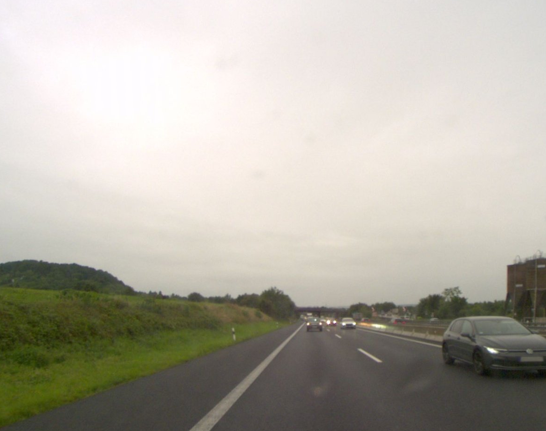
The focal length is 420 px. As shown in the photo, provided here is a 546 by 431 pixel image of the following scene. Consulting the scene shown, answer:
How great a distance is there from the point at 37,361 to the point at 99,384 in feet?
10.9

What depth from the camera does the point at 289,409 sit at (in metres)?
7.07

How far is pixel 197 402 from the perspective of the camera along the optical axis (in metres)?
8.26

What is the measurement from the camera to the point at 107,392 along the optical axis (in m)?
10.2

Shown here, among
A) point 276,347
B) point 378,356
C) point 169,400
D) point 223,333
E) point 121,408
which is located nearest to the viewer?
point 121,408

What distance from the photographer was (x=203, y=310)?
43.9 meters

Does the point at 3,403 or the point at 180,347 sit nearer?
the point at 3,403

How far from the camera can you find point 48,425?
681 cm

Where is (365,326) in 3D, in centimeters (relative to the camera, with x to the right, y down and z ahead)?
(1215, 1437, 5346)

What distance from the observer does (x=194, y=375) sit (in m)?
12.4

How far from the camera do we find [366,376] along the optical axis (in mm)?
10875

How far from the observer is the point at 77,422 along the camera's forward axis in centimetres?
686

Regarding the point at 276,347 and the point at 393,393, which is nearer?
the point at 393,393

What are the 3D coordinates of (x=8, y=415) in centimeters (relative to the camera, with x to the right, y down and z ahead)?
(-484, 361, 749)

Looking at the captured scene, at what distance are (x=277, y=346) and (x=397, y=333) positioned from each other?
550 inches

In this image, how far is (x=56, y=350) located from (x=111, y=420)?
32.8 feet

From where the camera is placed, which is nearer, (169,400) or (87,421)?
(87,421)

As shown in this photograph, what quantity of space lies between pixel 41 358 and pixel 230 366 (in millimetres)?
5950

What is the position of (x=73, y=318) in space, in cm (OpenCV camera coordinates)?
(-876, 455, 1887)

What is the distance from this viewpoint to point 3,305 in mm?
16401

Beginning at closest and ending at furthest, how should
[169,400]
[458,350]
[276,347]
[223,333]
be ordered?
[169,400] → [458,350] → [276,347] → [223,333]

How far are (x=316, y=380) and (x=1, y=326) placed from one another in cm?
1062

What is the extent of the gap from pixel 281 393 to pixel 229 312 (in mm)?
45594
